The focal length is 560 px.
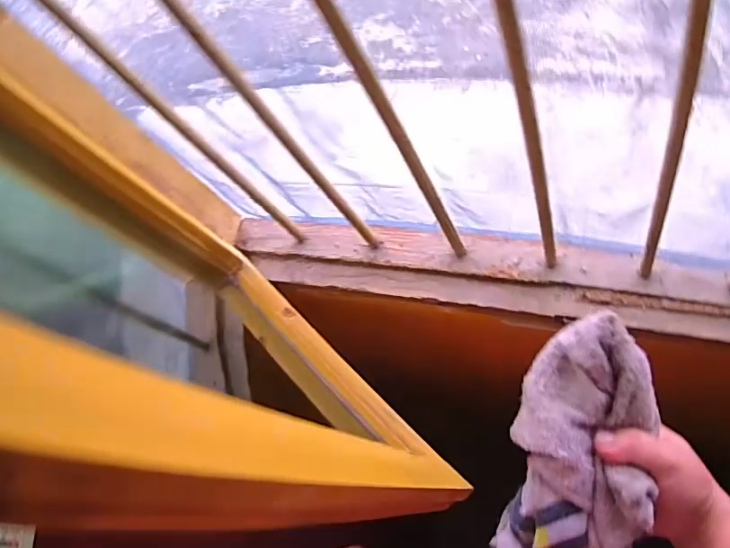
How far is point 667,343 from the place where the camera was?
56.6cm

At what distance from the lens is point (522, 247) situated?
24.54 inches

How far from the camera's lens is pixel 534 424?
13.21 inches

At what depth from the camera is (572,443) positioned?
0.317m

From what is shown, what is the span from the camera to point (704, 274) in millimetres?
535

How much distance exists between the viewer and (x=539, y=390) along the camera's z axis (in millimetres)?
339
